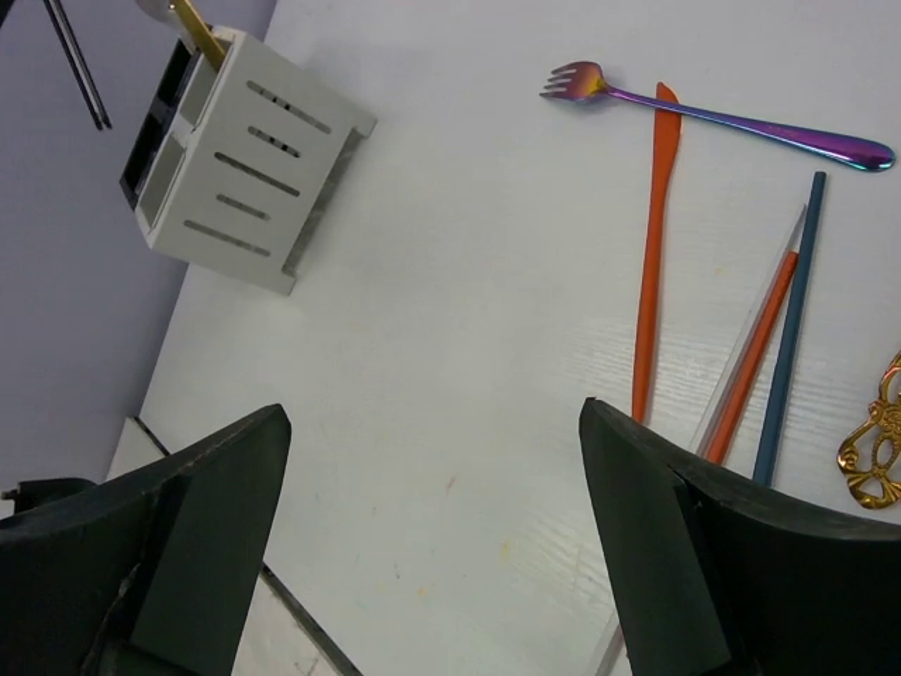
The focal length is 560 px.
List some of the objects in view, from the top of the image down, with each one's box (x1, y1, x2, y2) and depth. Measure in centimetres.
white utensil holder: [135, 28, 376, 294], 45.8 cm
iridescent purple fork: [541, 62, 895, 172], 32.4 cm
orange stick: [632, 83, 681, 424], 28.9 cm
dark blue stick: [752, 172, 826, 486], 22.1 cm
orange stick: [708, 251, 798, 465], 23.5 cm

